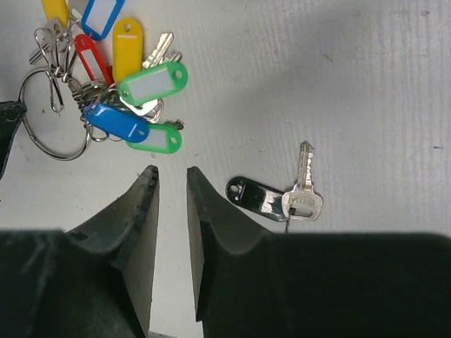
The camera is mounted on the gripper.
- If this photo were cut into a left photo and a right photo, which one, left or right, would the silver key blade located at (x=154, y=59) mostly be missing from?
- right
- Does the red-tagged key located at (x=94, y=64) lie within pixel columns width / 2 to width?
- no
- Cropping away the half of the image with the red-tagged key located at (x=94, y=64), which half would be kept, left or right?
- right
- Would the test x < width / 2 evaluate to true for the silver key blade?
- yes
